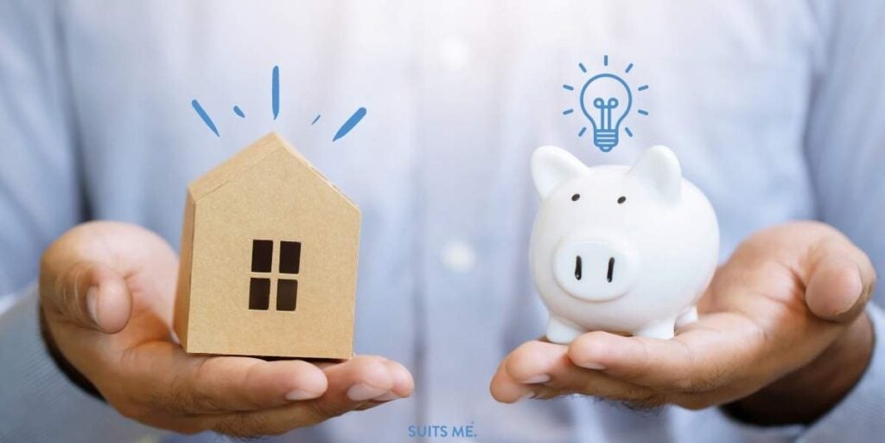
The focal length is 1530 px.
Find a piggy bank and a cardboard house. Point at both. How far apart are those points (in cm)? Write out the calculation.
Piggy bank: pixel (620, 244), depth ≈ 68.2 cm
Cardboard house: pixel (268, 260), depth ≈ 70.4 cm
Gap across the image ≈ 16.0 cm
Depth gap = 70.4 - 68.2 = 2.2 cm
Straight-line distance = √(gap across the image² + depth gap²) = √(16.0² + 2.2²) = 16.2 cm
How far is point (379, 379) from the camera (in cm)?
62.9
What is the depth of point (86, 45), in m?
0.871
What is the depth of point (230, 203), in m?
0.697
